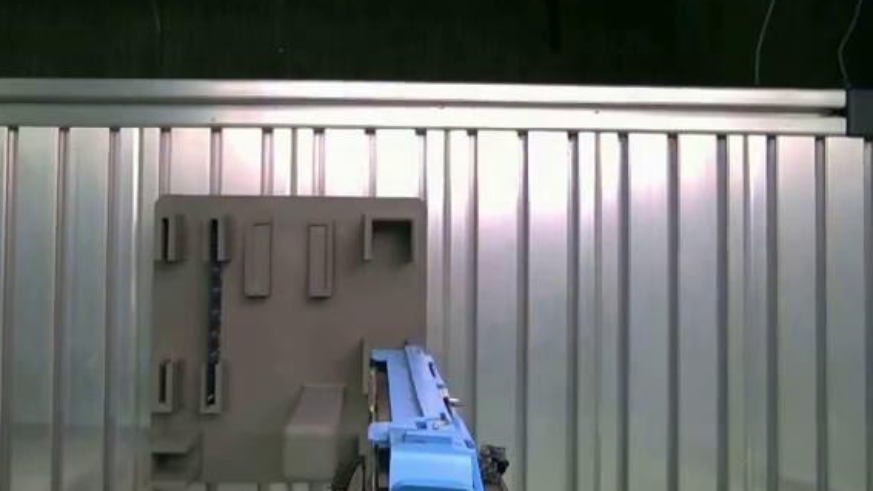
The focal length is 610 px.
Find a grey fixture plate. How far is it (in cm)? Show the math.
Position in the image: (288, 336)
Edges: (151, 341), (424, 341)
Size in the image = 424 - 151 = 273 px
Physical size ≈ 20.6 cm
Distance = focal length × physical size / size in the image = 610 × 20.6 / 273 = 46.0 cm
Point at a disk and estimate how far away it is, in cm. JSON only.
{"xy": [419, 440], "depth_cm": 13.8}
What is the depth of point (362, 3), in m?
1.293
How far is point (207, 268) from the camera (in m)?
0.459
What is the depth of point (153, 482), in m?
0.422
